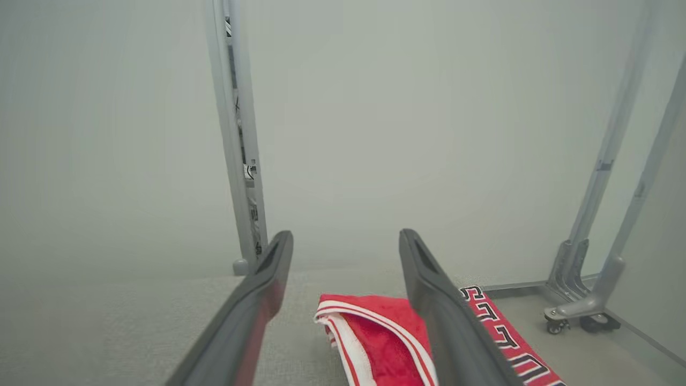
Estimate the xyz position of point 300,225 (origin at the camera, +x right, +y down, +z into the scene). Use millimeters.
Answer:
(-111, 30, 699)

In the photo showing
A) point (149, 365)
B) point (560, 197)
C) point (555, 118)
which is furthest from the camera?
point (560, 197)

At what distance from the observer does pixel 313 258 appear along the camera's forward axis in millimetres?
736

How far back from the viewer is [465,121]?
65.5cm

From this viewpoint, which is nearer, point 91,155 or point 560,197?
point 91,155

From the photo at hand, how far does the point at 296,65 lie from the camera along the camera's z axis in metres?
0.57

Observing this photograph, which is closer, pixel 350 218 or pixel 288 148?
pixel 288 148

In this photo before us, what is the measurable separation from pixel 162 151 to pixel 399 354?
636mm

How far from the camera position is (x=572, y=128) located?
0.68 metres

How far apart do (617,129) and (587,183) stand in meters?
0.16

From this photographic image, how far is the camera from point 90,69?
0.51m

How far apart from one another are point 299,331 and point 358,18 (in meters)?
0.61

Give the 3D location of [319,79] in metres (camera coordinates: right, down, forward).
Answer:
(-0.051, -0.301, 0.590)

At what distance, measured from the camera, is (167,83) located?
54.8 cm

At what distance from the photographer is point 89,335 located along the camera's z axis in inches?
11.47

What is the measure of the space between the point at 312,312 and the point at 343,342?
12.6 centimetres

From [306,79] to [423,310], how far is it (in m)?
0.61

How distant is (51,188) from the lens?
0.57 m

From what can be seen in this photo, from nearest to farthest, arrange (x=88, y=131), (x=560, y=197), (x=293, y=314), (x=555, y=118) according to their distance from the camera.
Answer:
(x=293, y=314) → (x=88, y=131) → (x=555, y=118) → (x=560, y=197)

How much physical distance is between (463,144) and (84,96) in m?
0.86

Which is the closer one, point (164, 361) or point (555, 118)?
point (164, 361)

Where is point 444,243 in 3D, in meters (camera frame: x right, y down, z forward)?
(0.300, 0.085, 0.774)

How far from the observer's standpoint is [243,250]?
69.8cm
